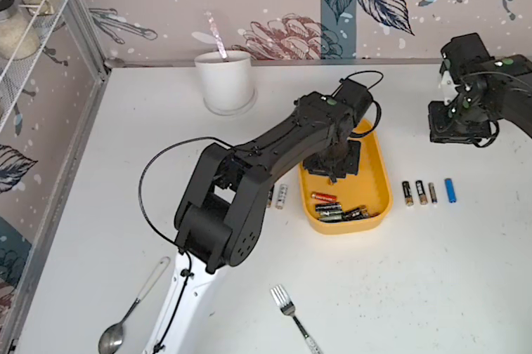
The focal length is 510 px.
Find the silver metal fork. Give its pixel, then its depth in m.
(280, 293), 0.875 m
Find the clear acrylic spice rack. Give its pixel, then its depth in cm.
(7, 14), 76.3 cm
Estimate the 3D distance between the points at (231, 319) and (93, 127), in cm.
53.3
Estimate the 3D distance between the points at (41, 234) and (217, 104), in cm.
42.8
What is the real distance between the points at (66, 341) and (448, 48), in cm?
77.8
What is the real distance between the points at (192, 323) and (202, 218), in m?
0.14
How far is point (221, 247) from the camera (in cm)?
59.9
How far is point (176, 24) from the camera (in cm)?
116.5
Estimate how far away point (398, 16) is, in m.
1.22
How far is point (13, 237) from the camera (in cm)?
94.0
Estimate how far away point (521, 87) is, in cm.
65.7
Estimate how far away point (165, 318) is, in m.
0.63
